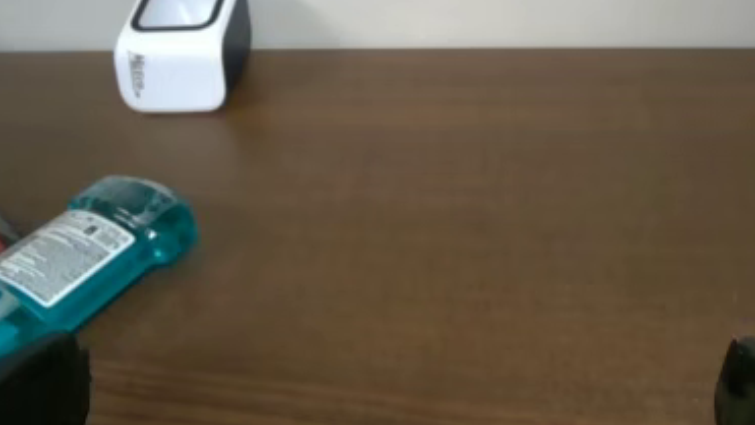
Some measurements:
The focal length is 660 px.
Prompt: Would the test x < width / 2 evaluate to true for the blue bottle at <123, 232>?
(1) no (2) yes
Response: 2

Prompt: If a tag for the gripper must sit beside it facing away from the blue bottle at <123, 232>, should it go on the gripper's right or left side?
(1) right (2) left
Response: 1

